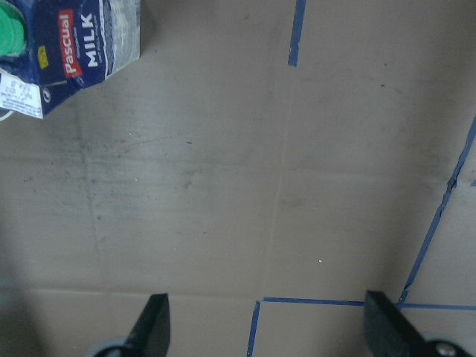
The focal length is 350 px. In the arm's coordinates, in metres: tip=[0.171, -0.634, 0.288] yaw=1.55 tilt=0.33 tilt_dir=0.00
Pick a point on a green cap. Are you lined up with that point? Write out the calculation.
Green cap: pixel (12, 30)
Spot straight below the gripper: (247, 128)
Offset right in the picture ≈ -0.136 m
Offset up in the picture ≈ 0.118 m
Picture right, in the arm's axes = (cos(yaw), sin(yaw)) = (cos(1.55), sin(1.55)) = (0.021, 1.000)
Picture up, in the arm's axes = (-sin(yaw), cos(yaw)) = (-1.000, 0.021)
Move = offset right × picture right + offset up × picture up = -0.136 × (0.021, 1.000) + 0.118 × (-1.000, 0.021) = (-0.121, -0.134) m
New position = tip + move = (0.171, -0.634) + (-0.121, -0.134) = (0.050, -0.768) m
Length of the move = √((-0.121)² + (-0.134)²) = 0.181 m
Lined up (within 0.02 m)? 0.181 ≥ 0.02, so no
